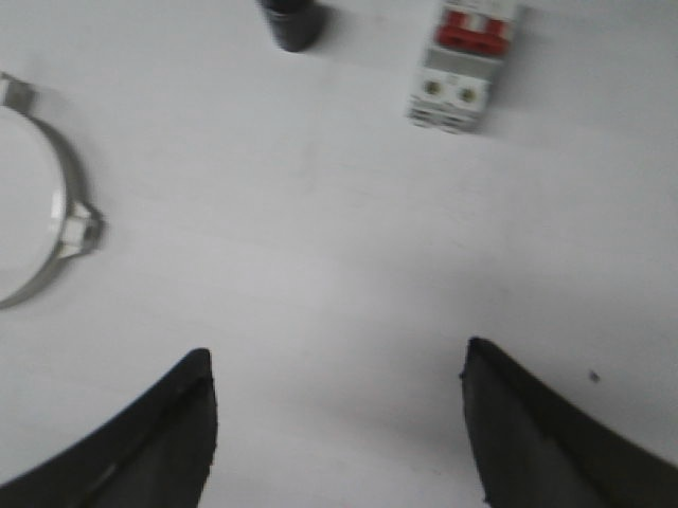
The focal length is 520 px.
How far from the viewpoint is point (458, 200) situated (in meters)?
0.301

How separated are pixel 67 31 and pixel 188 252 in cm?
15.8

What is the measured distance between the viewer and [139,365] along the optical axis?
0.306 m

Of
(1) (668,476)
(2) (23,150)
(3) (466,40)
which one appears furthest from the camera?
(2) (23,150)

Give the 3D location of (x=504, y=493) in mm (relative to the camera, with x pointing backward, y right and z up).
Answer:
(-94, 30, -45)

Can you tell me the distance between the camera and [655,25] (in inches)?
11.77

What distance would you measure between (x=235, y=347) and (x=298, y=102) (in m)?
0.149

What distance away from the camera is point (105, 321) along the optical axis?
0.310 metres

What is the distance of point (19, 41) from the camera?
0.326 meters

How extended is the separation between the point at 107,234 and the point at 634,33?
327mm

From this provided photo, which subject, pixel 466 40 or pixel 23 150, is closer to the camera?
pixel 466 40

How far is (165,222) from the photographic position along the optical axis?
31.0 cm

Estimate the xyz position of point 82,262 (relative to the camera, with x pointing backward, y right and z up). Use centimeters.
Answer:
(-31.3, -15.1, -1.3)

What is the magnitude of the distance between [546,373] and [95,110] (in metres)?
0.304

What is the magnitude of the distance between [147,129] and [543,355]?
0.264m

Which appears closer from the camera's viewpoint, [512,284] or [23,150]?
[512,284]

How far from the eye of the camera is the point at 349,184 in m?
0.305

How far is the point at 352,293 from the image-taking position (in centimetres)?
30.2

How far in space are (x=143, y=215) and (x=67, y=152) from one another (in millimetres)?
59

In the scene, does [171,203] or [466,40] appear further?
[171,203]

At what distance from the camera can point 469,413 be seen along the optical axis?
0.111 metres

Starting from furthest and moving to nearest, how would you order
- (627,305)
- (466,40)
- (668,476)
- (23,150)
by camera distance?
1. (23,150)
2. (627,305)
3. (466,40)
4. (668,476)

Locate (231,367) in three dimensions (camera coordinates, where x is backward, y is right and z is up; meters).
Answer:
(-0.303, -0.060, -0.073)
